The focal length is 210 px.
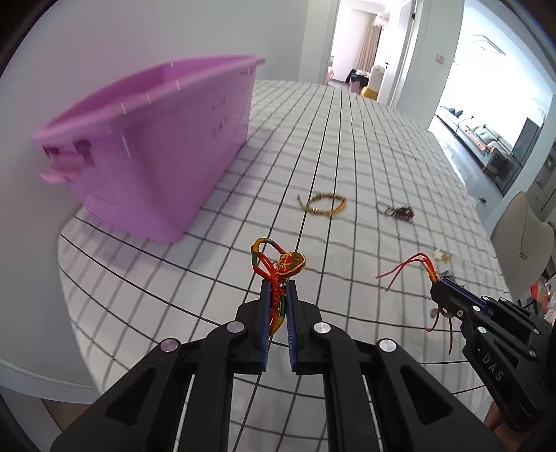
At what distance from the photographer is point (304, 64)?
1581 millimetres

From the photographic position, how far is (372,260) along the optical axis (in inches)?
10.41

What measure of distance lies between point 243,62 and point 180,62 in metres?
0.23

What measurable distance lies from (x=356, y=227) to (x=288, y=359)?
0.20 meters

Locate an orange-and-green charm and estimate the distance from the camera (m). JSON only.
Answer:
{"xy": [290, 263], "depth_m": 0.131}

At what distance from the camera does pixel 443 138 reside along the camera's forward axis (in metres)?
3.27

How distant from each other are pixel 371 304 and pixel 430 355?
0.11m

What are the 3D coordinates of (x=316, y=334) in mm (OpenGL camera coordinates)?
(15, -39, -73)

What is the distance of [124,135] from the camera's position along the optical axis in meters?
0.11

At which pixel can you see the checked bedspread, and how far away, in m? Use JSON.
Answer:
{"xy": [209, 278], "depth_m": 0.229}

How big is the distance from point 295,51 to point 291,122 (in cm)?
143.3

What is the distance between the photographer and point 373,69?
2585 mm

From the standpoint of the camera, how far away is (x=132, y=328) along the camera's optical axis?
17.8 centimetres

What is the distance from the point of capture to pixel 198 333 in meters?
0.19

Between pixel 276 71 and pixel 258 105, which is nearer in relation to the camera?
pixel 258 105

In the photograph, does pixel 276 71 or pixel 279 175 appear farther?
pixel 276 71

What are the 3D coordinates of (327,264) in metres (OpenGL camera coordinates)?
(0.061, -0.039, -0.256)

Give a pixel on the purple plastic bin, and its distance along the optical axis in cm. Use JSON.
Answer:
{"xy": [156, 150], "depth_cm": 14.5}

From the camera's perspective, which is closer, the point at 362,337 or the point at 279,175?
the point at 362,337

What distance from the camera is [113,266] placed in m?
0.22
